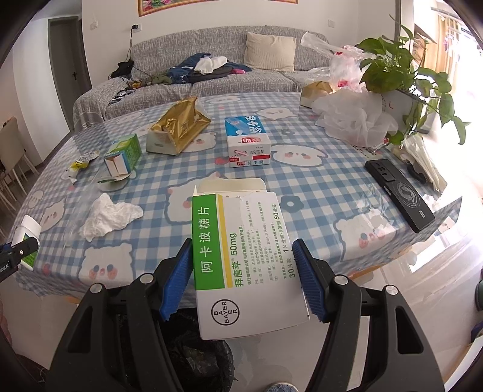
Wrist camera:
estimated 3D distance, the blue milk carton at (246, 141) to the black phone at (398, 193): 0.268 m
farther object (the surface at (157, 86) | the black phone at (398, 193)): the surface at (157, 86)
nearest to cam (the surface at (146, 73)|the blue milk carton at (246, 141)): the blue milk carton at (246, 141)
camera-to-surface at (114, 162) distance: 0.262 m
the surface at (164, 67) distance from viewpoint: 1.214 m
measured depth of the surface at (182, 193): 0.256 m
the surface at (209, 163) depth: 0.304 m
